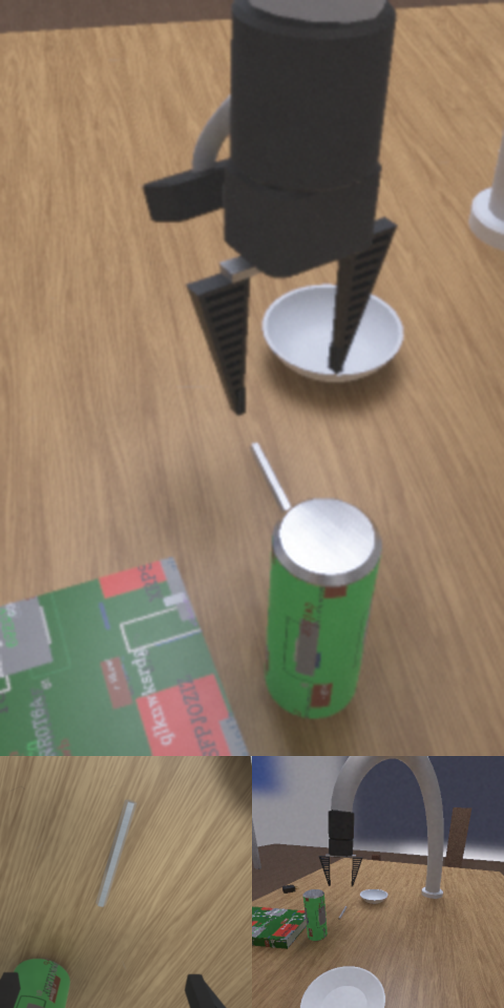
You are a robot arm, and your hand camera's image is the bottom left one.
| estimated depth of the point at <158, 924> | 23 cm |
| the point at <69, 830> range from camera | 19 cm |
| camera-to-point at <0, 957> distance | 24 cm |
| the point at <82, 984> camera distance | 26 cm |
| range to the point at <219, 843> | 19 cm |
